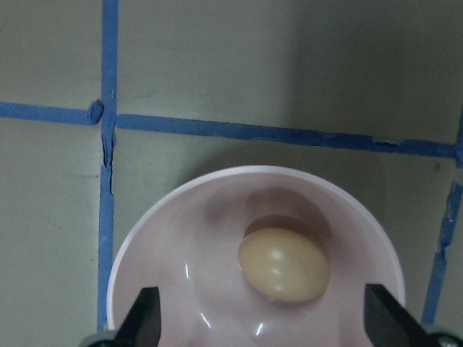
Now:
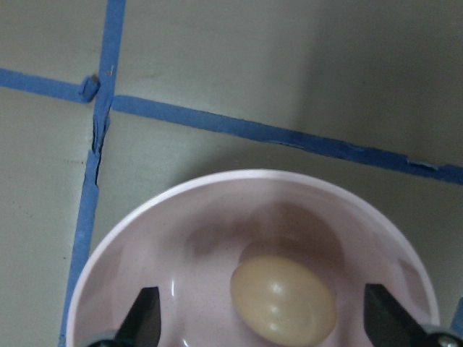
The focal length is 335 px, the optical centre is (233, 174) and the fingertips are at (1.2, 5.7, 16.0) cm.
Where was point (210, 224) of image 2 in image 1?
[212, 214]
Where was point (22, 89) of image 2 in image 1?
[37, 119]
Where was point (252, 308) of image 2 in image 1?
[259, 274]
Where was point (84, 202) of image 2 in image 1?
[102, 209]
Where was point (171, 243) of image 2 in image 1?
[182, 234]
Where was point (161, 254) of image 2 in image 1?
[174, 245]
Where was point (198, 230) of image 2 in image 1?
[203, 220]
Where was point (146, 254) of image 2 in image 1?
[161, 247]
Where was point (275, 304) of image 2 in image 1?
[277, 269]
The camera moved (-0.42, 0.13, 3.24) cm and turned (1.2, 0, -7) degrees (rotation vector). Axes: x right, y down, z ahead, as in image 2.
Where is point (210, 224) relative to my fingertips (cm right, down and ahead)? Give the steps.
Match in image 1: (212, 214)
Lens distortion: small
Corrected for the turn = (212, 214) rotated by (-1.2, 0, 7) degrees = (207, 218)
Parallax in y = 218 - 224 = -6 px, too small to triangulate
Depth ≈ 18.7 cm
Right of the camera = (x - centre x) * depth / focal length = (210 - 233) * 18.7 / 335 = -1.3 cm
Down from the camera = (y - centre y) * depth / focal length = (224 - 174) * 18.7 / 335 = 2.8 cm
From the fingertips = (right, down, depth) - fingertips = (-1.3, 2.8, 18.7) - (1.2, 5.7, 16.0) = (-2.5, -2.9, 2.7) cm
Would the fingertips close on that exact spot? no
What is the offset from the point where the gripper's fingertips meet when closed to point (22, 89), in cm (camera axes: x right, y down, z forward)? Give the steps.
Match in image 1: (37, 119)
Lens distortion: small, but the point shifts too little to triangulate reliably
Depth ≈ 18.7 cm
Right of the camera = (x - centre x) * depth / focal length = (22 - 233) * 18.7 / 335 = -11.8 cm
Down from the camera = (y - centre y) * depth / focal length = (89 - 174) * 18.7 / 335 = -4.7 cm
From the fingertips = (right, down, depth) - fingertips = (-11.8, -4.7, 18.7) - (1.2, 5.7, 16.0) = (-13.0, -10.4, 2.7) cm
Would the fingertips close on that exact spot? no
